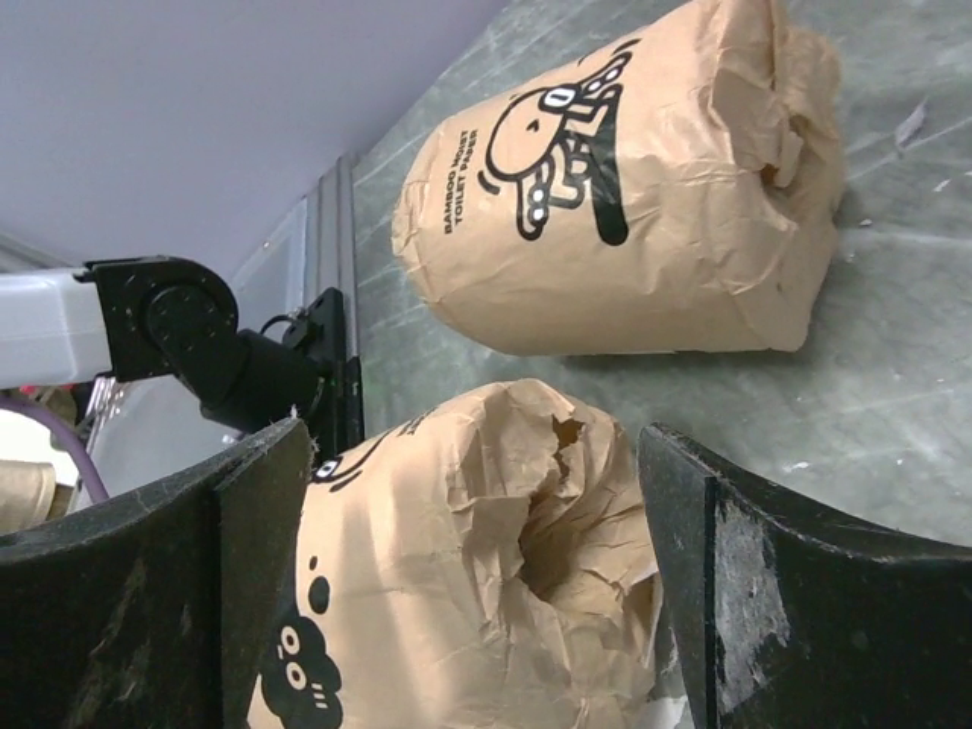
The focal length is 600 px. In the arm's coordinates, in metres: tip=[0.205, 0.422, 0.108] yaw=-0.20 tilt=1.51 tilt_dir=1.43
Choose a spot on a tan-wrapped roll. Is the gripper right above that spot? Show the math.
Tan-wrapped roll: pixel (608, 198)
Going straight down, the gripper lands at: (591, 483)
Offset right in the image ≈ 0.040 m
Offset up in the image ≈ 0.061 m
Image right, in the arm's axes = (cos(yaw), sin(yaw)) = (cos(-0.20), sin(-0.20)) = (0.980, -0.199)
Image up, in the arm's axes = (-sin(yaw), cos(yaw)) = (0.199, 0.980)
Move = offset right × image right + offset up × image up = 0.040 × (0.980, -0.199) + 0.061 × (0.199, 0.980) = (0.051, 0.052) m
Goal = tip + move = (0.205, 0.422) + (0.051, 0.052) = (0.256, 0.474) m
Length of the move = √(0.051² + 0.052²) = 0.073 m
Lined up (within 0.02 m)? 0.073 ≥ 0.02, so no
